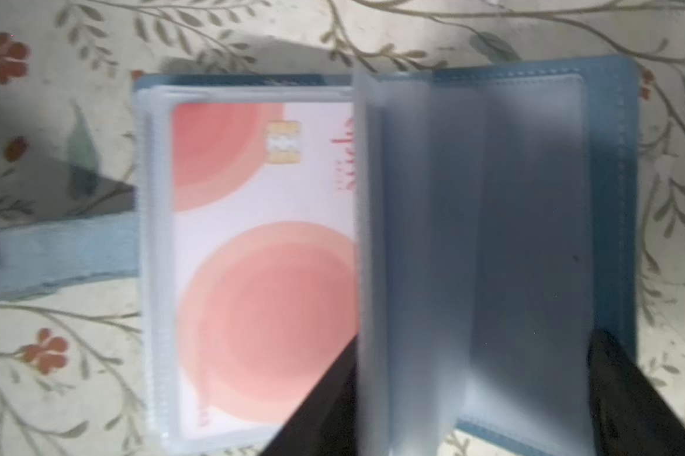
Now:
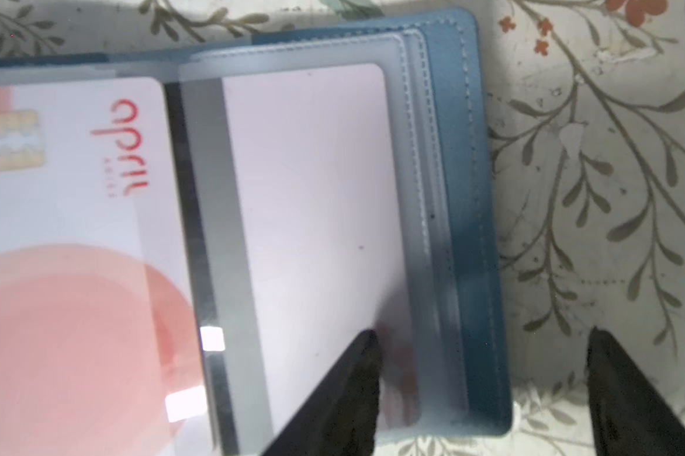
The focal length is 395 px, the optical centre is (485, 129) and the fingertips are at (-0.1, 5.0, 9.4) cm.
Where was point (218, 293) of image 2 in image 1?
[405, 271]
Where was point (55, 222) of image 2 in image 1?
[301, 205]
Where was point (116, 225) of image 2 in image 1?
[339, 211]
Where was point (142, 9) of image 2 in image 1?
[323, 39]
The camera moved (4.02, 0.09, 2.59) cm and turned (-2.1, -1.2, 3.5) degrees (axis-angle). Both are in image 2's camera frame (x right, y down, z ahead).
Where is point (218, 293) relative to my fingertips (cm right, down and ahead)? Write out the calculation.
Same point in image 1: (405, 271)
Lens distortion: small
Corrected for the turn = (405, 271) rotated by (2.1, 1.2, -3.5) degrees = (423, 259)
Shift in x = 423 - 218 = 205 px
Pixels from centre = 423 - 485 = -62 px
Depth = (focal length × move right - pixels from centre × move ahead) / shift = (395 × 4.02 - (-62) × 2.59) / 205 = (1587.9 - (-160.58)) / 205 = 1748.48 / 205 = 8.5 cm
Right of the camera ≈ -5.8 cm
Down from the camera ≈ 3.3 cm
Offset = (right, down, depth) - fingertips = (-5.8, 3.3, 8.5) - (-0.1, 5.0, 9.4) = (-5.7, -1.7, -0.9) cm
Between the fingers? no
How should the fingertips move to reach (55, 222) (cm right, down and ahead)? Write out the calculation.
Same point in image 1: (301, 205)
Lens distortion: small
Corrected for the turn = (301, 205) rotated by (2.1, 1.2, -3.5) degrees = (317, 200)
Shift in x = 317 - 55 = 262 px
Pixels from centre = 317 - 485 = -168 px
Depth = (focal length × move right - pixels from centre × move ahead) / shift = (395 × 4.02 - (-168) × 2.59) / 262 = (1587.9 - (-435.12)) / 262 = 2023.02 / 262 = 7.7 cm
Right of the camera = (x - centre x) × depth / focal length = (55 - 485) × 7.7 / 395 = -8.4 cm
Down from the camera = (y - centre y) × depth / focal length = (222 - 129) × 7.7 / 395 = 1.8 cm
Offset = (right, down, depth) - fingertips = (-8.4, 1.8, 7.7) - (-0.1, 5.0, 9.4) = (-8.3, -3.2, -1.7) cm
Between the fingers? no
